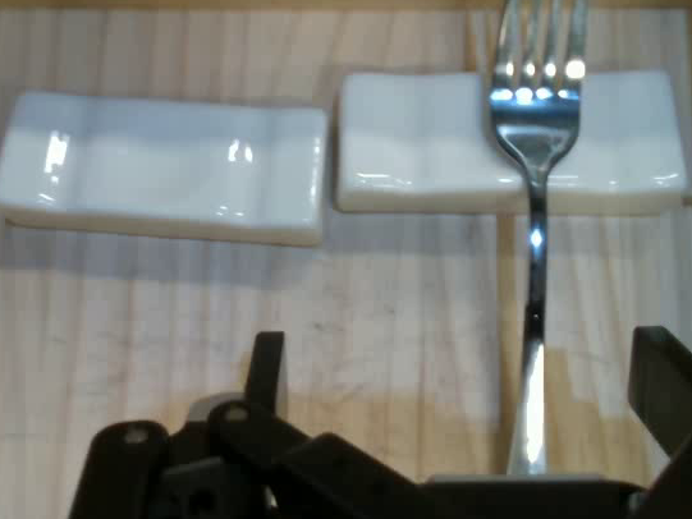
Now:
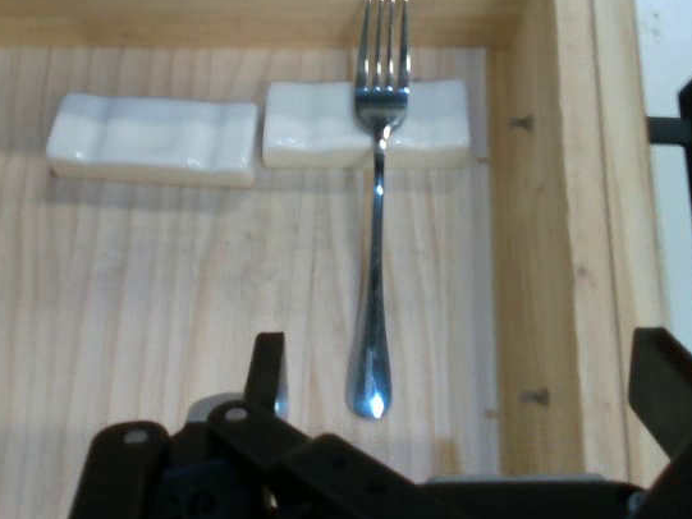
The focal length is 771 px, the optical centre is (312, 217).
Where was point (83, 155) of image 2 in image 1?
[53, 198]
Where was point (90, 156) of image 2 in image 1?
[63, 200]
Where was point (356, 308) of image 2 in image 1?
[492, 447]
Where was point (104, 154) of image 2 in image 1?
[85, 196]
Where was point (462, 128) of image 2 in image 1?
[670, 158]
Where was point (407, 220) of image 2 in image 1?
[570, 301]
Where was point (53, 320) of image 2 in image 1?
[17, 460]
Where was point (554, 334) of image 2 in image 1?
out of view
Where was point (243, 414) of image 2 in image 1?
on the gripper
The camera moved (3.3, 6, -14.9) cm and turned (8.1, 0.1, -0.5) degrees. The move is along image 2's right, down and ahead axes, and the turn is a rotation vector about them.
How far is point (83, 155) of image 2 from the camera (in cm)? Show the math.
Same point in image 1: (53, 198)
Lens distortion: small
Corrected for the turn = (53, 198) rotated by (-8.1, -0.1, 0.5) degrees = (50, 305)
Disparity in y = 305 − 155 = 150 px
Pixels from centre = 305 − 217 = 88 px
Depth = (focal length × move down − pixels from centre × move ahead) / disparity = (771 × 6 − 88 × (-14.9)) / 150 = (4626 − (-1311.2)) / 150 = 5937.2 / 150 = 39.6 cm
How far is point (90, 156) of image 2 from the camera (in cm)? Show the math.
Same point in image 1: (63, 200)
Lens distortion: small
Corrected for the turn = (63, 200) rotated by (-8.1, -0.1, 0.5) degrees = (60, 307)
Disparity in y = 307 − 156 = 151 px
Pixels from centre = 307 − 217 = 90 px
Depth = (focal length × move down − pixels from centre × move ahead) / disparity = (771 × 6 − 90 × (-14.9)) / 151 = (4626 − (-1341)) / 151 = 5967 / 151 = 39.5 cm
